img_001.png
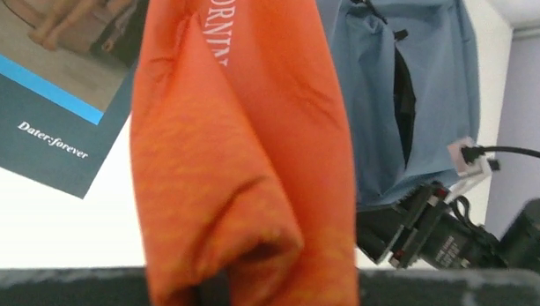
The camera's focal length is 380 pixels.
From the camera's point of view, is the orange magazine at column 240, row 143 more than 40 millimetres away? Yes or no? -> Yes
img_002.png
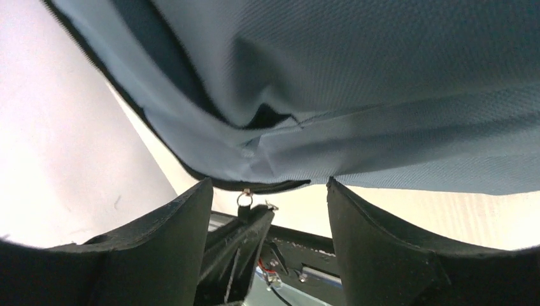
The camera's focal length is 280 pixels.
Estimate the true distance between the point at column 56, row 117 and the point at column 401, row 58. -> 734 millimetres
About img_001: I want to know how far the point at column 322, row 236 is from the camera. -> 66 millimetres
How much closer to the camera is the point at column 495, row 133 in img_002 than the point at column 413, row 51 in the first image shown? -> 395 millimetres
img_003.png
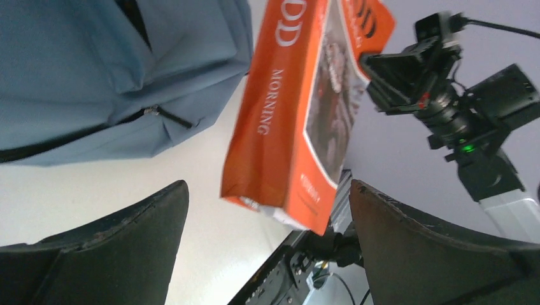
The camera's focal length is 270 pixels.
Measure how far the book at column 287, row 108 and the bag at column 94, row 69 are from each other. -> 233 millimetres
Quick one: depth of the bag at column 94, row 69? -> 275 millimetres
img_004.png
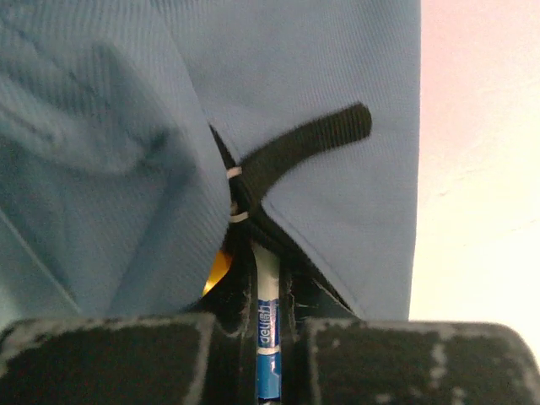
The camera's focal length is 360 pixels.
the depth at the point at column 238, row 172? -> 100 millimetres
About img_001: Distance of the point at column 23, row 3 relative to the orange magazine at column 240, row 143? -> 245 millimetres
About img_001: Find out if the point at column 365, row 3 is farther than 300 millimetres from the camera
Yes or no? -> Yes
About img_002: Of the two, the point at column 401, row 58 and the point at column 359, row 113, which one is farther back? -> The point at column 359, row 113
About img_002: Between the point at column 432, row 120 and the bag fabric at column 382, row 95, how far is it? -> 23 millimetres
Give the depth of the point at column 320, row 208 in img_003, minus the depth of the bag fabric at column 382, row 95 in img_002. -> 136 millimetres
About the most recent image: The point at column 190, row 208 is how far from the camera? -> 89 millimetres
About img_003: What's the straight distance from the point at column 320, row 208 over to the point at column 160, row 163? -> 215 millimetres
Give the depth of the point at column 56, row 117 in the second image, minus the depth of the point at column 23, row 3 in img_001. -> 366 millimetres
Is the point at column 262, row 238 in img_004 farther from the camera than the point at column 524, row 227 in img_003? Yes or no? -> No
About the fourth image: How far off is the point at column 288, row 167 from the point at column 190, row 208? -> 35 millimetres
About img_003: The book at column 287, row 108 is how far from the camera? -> 150 millimetres
